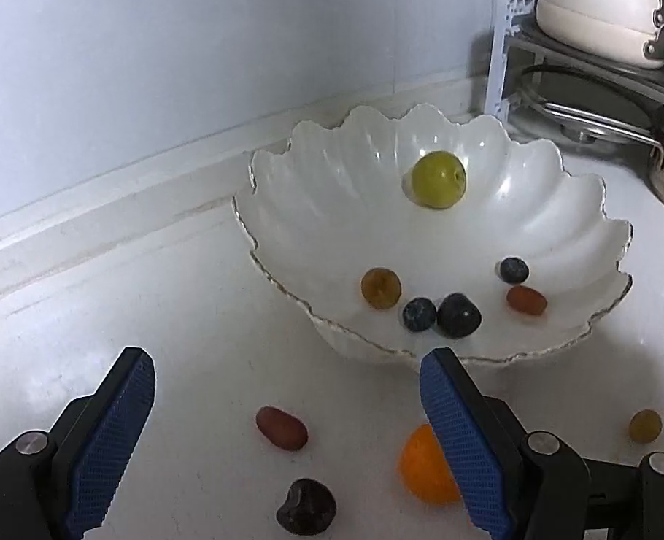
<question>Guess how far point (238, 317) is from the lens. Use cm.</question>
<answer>Around 30.6cm</answer>
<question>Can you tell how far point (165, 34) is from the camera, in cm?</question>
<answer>Around 29.6cm</answer>
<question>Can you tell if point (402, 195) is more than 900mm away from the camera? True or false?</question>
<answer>False</answer>
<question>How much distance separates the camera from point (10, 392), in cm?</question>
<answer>Around 24.4cm</answer>
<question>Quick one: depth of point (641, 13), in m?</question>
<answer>Around 0.328m</answer>
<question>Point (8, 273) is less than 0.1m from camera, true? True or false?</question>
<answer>False</answer>
